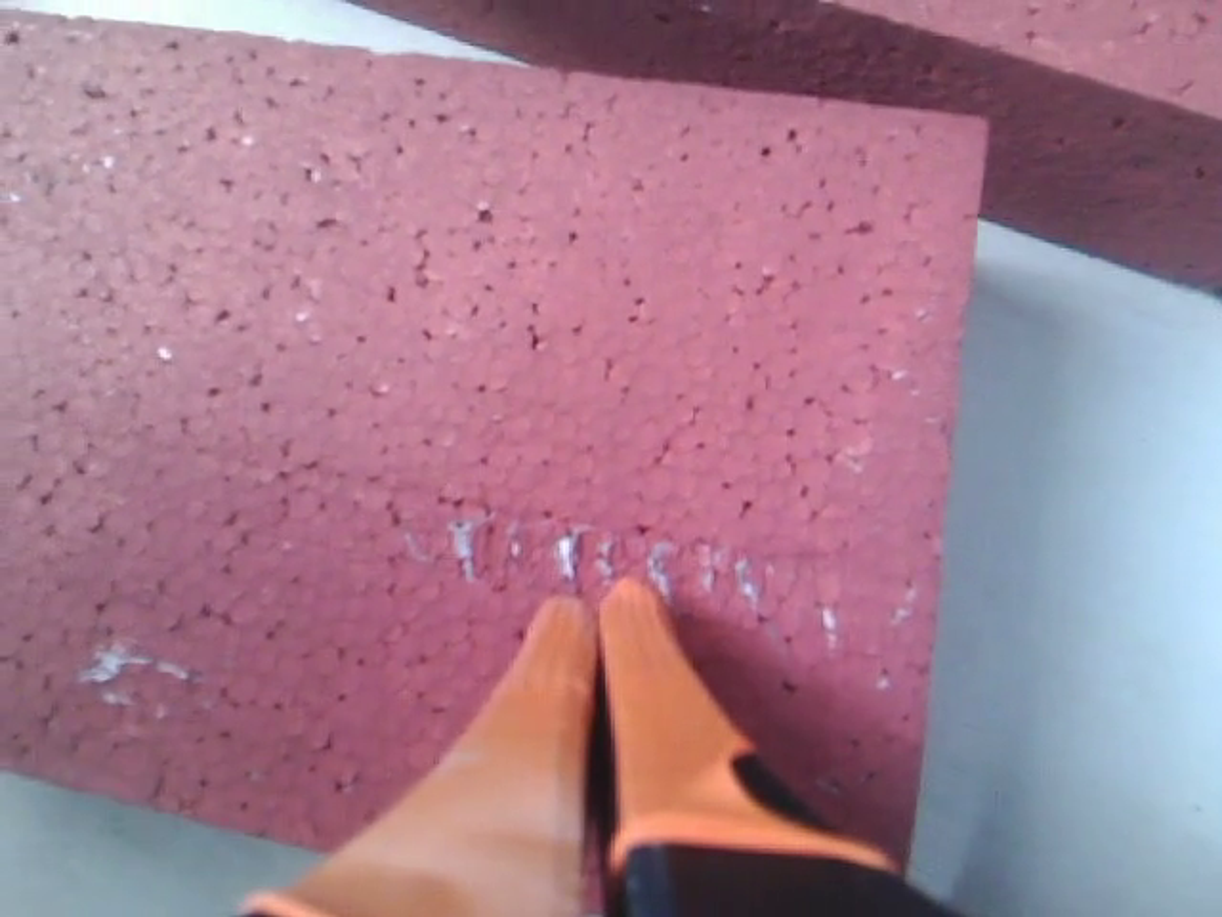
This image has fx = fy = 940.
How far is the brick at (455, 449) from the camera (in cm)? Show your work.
Real size ~ 9.8 cm
Edges: (422, 770), (496, 67)
Size in the image = sqrt((496 - 422)**2 + (770 - 67)**2) = 707 px
Distance from the camera = focal length * real size / size in the image = 940 * 9.8 / 707 = 13.0 cm
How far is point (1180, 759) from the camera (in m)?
0.153
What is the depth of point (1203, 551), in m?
0.158
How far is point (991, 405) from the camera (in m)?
0.169
